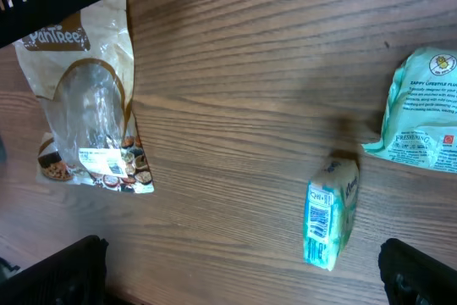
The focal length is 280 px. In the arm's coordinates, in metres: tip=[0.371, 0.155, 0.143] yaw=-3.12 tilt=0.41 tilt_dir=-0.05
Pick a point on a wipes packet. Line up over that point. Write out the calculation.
Wipes packet: at (452, 127)
Going straight down, the gripper lands at: (324, 128)
Error right in the image ~ 0.077 m
Error up in the image ~ 0.019 m
Image right, in the arm's axes = (cos(yaw), sin(yaw)) = (cos(-3.12), sin(-3.12)) = (-1.000, -0.022)
Image up, in the arm's axes = (-sin(yaw), cos(yaw)) = (0.022, -1.000)
Move = error right * image right + error up * image up = 0.077 * (-1.000, -0.022) + 0.019 * (0.022, -1.000) = (-0.077, -0.021) m
Target = tip + move = (0.371, 0.155) + (-0.077, -0.021) = (0.294, 0.134) m
Length of the move = sqrt((-0.077)**2 + (-0.021)**2) = 0.080 m
Lined up before the move (within 0.02 m)? 0.080 >= 0.02, so no
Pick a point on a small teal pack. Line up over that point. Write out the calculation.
Small teal pack: at (332, 189)
Going straight down, the gripper lands at: (324, 128)
Error right in the image ~ 0.015 m
Error up in the image ~ -0.024 m
Image right, in the arm's axes = (cos(yaw), sin(yaw)) = (cos(-3.12), sin(-3.12)) = (-1.000, -0.022)
Image up, in the arm's axes = (-sin(yaw), cos(yaw)) = (0.022, -1.000)
Move = error right * image right + error up * image up = 0.015 * (-1.000, -0.022) + (-0.024) * (0.022, -1.000) = (-0.016, 0.024) m
Target = tip + move = (0.371, 0.155) + (-0.016, 0.024) = (0.355, 0.179) m
Length of the move = sqrt((-0.016)**2 + 0.024**2) = 0.029 m
Lined up before the move (within 0.02 m)? 0.029 >= 0.02, so no
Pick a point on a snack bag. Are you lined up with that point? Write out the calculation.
Snack bag: at (74, 54)
Going straight down, the gripper lands at: (324, 128)
Error right in the image ~ -0.254 m
Error up in the image ~ 0.051 m
Image right, in the arm's axes = (cos(yaw), sin(yaw)) = (cos(-3.12), sin(-3.12)) = (-1.000, -0.022)
Image up, in the arm's axes = (-sin(yaw), cos(yaw)) = (0.022, -1.000)
Move = error right * image right + error up * image up = -0.254 * (-1.000, -0.022) + 0.051 * (0.022, -1.000) = (0.255, -0.045) m
Target = tip + move = (0.371, 0.155) + (0.255, -0.045) = (0.626, 0.110) m
Length of the move = sqrt(0.255**2 + (-0.045)**2) = 0.259 m
Lined up (within 0.02 m)? 0.259 >= 0.02, so no
